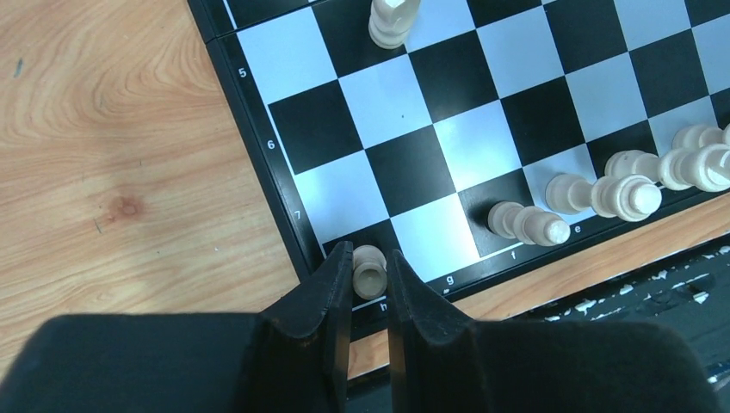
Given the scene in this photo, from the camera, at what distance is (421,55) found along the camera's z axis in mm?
157

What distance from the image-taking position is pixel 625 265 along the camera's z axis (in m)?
0.189

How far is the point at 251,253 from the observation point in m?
0.174

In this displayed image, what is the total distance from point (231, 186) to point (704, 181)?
0.183 meters

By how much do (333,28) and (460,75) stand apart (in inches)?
2.25

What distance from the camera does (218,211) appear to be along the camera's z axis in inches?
6.77

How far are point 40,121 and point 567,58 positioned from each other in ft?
0.770

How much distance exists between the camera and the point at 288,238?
0.160 metres

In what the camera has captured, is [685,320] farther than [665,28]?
Yes

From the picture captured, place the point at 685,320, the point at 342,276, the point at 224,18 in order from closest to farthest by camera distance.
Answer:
the point at 342,276 → the point at 224,18 → the point at 685,320

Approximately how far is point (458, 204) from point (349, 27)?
0.088 meters

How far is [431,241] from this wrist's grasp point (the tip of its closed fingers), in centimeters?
3.1

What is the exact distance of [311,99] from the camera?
0.510 ft

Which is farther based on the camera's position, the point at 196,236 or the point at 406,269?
the point at 196,236

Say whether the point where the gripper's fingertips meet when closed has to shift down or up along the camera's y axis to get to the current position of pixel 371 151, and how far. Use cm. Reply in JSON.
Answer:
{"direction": "up", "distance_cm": 4.3}

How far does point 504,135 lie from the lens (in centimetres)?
16.2

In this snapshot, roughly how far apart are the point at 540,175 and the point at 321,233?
0.100 m

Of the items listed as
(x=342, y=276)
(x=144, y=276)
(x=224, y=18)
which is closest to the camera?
(x=342, y=276)

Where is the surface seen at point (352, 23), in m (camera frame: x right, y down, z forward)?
(-0.008, -0.078, 0.154)

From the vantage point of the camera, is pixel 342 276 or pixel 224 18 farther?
pixel 224 18

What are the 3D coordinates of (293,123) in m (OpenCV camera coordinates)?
(-0.033, -0.036, 0.156)

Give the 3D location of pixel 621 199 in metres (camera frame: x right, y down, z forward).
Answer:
(0.083, -0.004, 0.122)

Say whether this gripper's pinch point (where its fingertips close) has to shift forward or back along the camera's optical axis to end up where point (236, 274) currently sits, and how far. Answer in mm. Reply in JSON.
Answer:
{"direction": "forward", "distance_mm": 25}

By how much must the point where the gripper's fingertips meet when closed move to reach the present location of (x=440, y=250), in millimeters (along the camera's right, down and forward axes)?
(31, -1, 15)

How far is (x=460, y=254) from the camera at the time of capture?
0.540 ft

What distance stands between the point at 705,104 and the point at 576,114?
0.205ft

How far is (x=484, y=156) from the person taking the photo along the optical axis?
0.532ft
